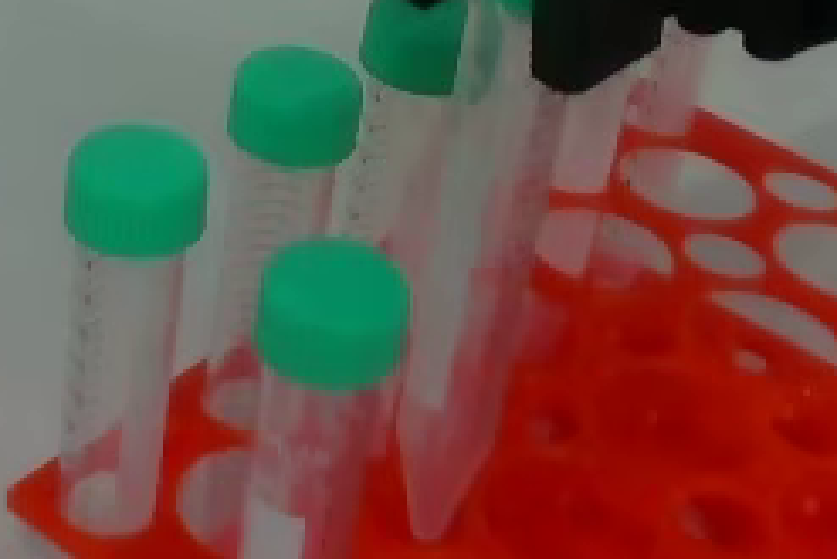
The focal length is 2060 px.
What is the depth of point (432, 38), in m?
0.348
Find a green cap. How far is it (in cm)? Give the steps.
Location: (333, 320)
Opposite edges: (259, 315), (408, 315)
Size in the image = 408 - 259 = 149 px
Physical size ~ 2.0 cm
Distance from the camera = focal length * physical size / size in the image = 2060 * 2.0 / 149 = 27.7 cm
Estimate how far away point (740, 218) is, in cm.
43.6
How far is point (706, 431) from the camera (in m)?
0.382
